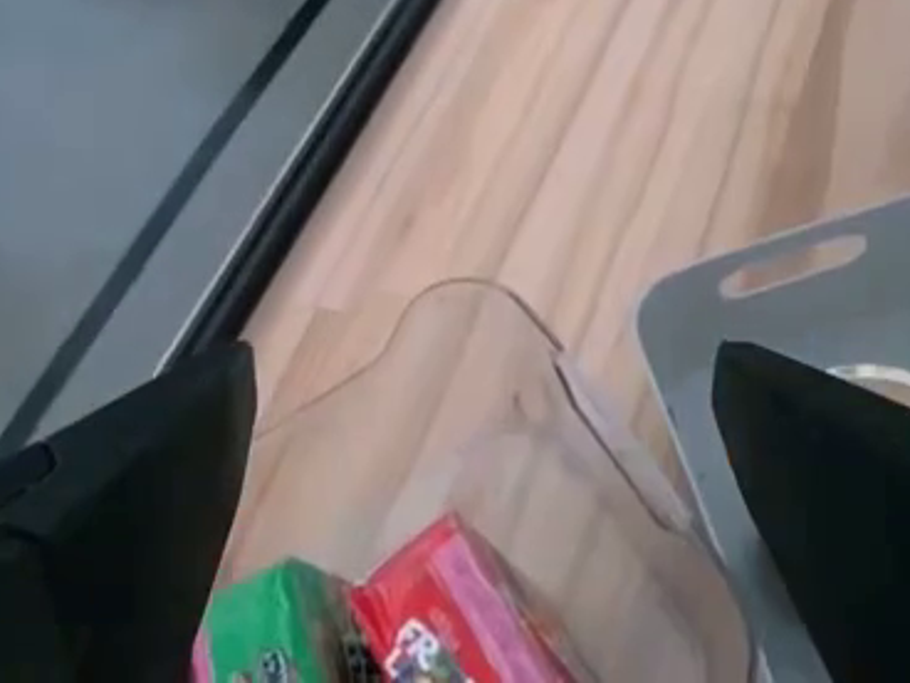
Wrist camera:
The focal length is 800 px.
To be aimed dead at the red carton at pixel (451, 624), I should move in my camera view down.
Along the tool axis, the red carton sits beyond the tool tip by 0.074 m.
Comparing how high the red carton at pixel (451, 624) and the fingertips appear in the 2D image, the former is lower.
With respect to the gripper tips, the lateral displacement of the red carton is 0.001 m left.
